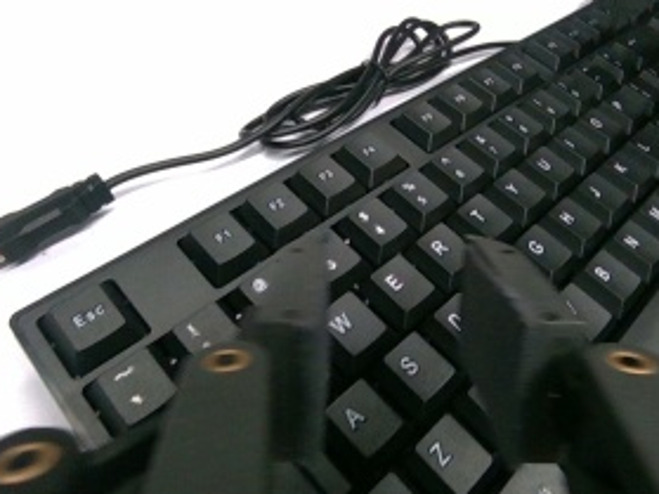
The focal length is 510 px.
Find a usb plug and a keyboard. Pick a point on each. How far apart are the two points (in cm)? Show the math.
Usb plug: at (29, 228), depth ~ 14.8 cm
Keyboard: at (586, 152), depth ~ 18.4 cm
Offset across the image ~ 18.0 cm
Depth offset = 18.4 - 14.8 = 3.6 cm
Straight-line distance = sqrt(offset across the image**2 + depth offset**2) = sqrt(18.0**2 + 3.6**2) = 18.4 cm
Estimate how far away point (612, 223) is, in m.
0.169
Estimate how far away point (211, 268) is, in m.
0.136
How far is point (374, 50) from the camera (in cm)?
22.3
